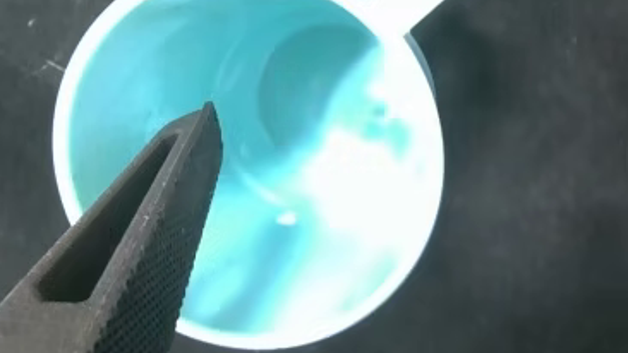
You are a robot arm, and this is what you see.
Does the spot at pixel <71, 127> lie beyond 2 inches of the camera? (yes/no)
Yes.
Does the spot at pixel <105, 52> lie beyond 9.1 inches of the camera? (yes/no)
No.
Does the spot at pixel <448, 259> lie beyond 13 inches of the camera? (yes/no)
No.
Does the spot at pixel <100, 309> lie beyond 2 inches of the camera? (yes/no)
Yes.
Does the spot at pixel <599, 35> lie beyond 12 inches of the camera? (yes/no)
No.
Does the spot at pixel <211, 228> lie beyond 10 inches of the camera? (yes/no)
No.
